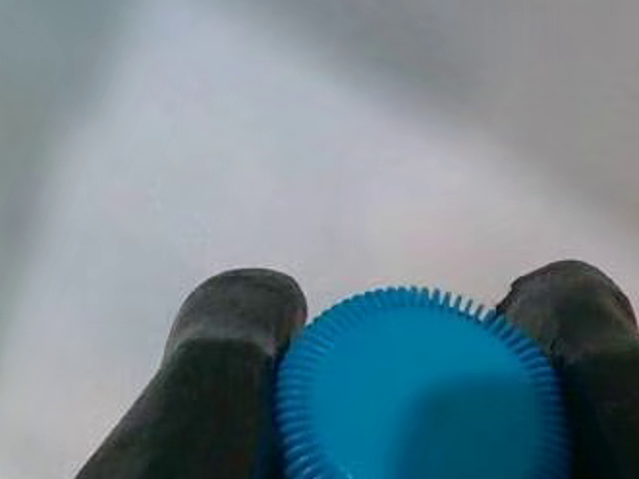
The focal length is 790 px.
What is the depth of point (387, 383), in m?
0.074
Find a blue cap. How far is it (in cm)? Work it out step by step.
Pixel: (421, 425)
Edge pixels: (282, 458), (567, 448)
Size in the image = √((567 - 282)² + (458 - 448)²) = 285 px
True size ≈ 2.6 cm
Distance from the camera = focal length × true size / size in the image = 790 × 2.6 / 285 = 7.2 cm
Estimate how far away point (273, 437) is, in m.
0.071
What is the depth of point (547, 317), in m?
0.084
